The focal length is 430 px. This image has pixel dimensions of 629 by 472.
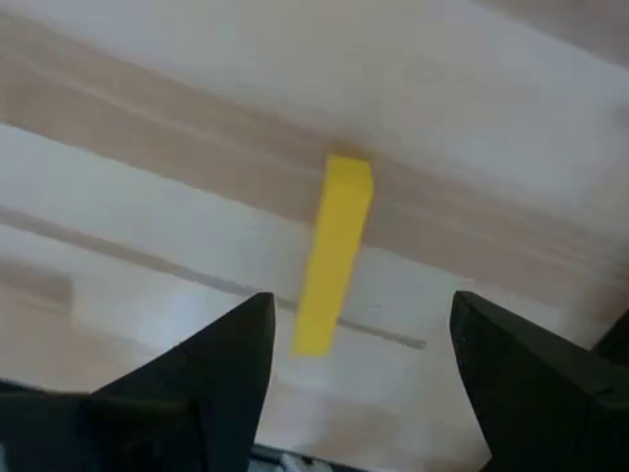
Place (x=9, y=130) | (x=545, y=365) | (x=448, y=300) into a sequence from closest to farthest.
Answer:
(x=545, y=365) < (x=9, y=130) < (x=448, y=300)

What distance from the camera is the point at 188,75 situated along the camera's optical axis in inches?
5.65

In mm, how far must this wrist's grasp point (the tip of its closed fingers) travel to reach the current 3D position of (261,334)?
32

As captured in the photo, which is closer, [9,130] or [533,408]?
[533,408]

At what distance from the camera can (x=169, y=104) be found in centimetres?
14.9

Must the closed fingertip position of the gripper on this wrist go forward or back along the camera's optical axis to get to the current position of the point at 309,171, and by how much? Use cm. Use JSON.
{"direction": "forward", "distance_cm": 5.0}

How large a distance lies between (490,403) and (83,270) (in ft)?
0.57

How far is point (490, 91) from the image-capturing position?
141mm

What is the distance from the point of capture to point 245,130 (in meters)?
0.15

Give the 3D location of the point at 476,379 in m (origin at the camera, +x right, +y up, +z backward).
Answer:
(0.035, -0.031, -0.089)

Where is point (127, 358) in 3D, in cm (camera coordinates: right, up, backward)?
(-9.4, -6.2, -21.4)

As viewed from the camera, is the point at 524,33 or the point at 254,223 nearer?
the point at 524,33

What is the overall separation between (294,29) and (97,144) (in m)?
0.08

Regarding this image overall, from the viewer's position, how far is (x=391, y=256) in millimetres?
176

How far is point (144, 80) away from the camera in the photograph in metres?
0.14

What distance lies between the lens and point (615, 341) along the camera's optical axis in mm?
181

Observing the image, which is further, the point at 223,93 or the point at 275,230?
the point at 275,230

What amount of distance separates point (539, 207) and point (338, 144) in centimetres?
8.2

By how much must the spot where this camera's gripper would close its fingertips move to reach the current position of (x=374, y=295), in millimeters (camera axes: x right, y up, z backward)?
(13, -7, -78)

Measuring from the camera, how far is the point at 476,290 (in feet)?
0.60

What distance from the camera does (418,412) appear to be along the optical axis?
0.23 meters

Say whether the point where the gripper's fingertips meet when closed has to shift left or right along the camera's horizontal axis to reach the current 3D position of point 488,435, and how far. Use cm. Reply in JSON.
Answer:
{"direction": "right", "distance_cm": 2.2}

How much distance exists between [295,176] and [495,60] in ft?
0.26

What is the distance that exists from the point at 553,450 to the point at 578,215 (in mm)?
126

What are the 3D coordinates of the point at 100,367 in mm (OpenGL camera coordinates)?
(-110, -68, -219)

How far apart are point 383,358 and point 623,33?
0.523 feet

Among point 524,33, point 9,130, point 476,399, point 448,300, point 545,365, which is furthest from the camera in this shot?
point 448,300
